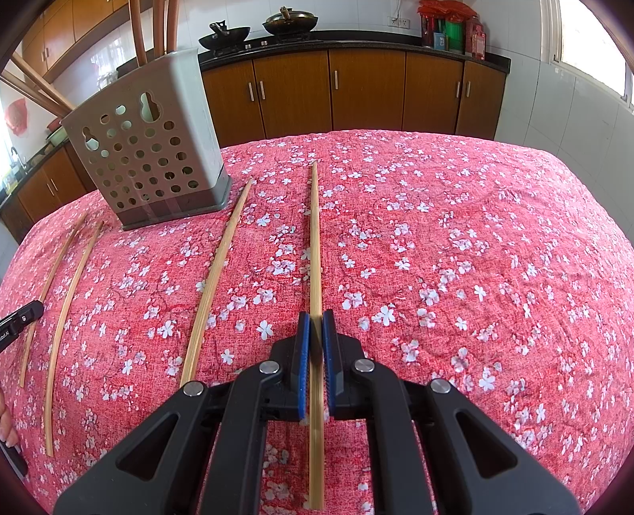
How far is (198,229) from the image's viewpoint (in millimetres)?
186

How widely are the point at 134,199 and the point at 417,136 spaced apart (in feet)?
1.15

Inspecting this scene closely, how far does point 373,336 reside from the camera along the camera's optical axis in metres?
0.12

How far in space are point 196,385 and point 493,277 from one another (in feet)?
0.58

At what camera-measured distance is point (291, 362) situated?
8.4 centimetres

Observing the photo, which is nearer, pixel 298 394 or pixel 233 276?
pixel 298 394

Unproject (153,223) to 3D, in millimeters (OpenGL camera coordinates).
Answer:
(-161, 34, -203)

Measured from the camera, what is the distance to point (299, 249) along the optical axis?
165 mm

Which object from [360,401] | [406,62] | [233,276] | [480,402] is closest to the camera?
[360,401]

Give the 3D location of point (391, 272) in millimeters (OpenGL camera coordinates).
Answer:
(46, -9, -147)

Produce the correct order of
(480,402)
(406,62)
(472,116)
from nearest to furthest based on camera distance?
(480,402)
(406,62)
(472,116)

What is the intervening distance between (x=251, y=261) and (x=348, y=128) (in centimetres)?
132.8

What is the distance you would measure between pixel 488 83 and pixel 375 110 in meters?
0.82

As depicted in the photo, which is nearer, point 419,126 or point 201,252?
point 201,252

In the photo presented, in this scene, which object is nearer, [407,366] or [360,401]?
[360,401]

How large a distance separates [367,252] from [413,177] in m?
0.11

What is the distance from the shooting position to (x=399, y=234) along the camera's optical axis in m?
0.17

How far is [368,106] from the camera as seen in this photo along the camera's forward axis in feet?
3.77

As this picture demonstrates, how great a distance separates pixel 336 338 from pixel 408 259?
3.34 inches

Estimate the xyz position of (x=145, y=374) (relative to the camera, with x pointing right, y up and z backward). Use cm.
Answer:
(-10.3, -7.0, -10.9)

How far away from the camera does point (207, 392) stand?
6.4 cm

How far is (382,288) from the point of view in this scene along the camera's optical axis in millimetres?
140

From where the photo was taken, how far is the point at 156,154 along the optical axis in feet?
0.50
